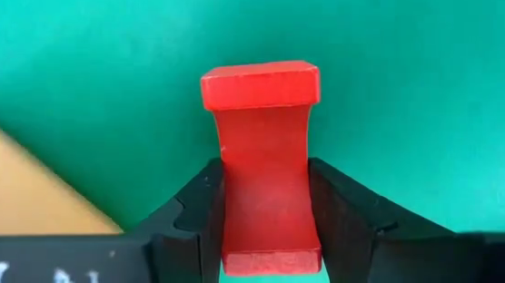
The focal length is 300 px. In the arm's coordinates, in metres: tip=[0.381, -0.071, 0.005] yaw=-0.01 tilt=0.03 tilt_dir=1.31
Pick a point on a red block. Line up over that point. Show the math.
Red block: at (261, 165)
Going straight down, the gripper lands at: (264, 173)
Error right in the image ~ -0.003 m
Error up in the image ~ 0.008 m
Image right, in the arm's axes = (cos(yaw), sin(yaw)) = (cos(-0.01), sin(-0.01)) = (1.000, -0.010)
Image up, in the arm's axes = (-sin(yaw), cos(yaw)) = (0.010, 1.000)
Move = error right * image right + error up * image up = -0.003 * (1.000, -0.010) + 0.008 * (0.010, 1.000) = (-0.003, 0.008) m
New position = tip + move = (0.381, -0.071) + (-0.003, 0.008) = (0.378, -0.063) m
Length of the move = sqrt((-0.003)**2 + 0.008**2) = 0.009 m
Lined up already (within 0.02 m)? 0.009 < 0.02, so yes
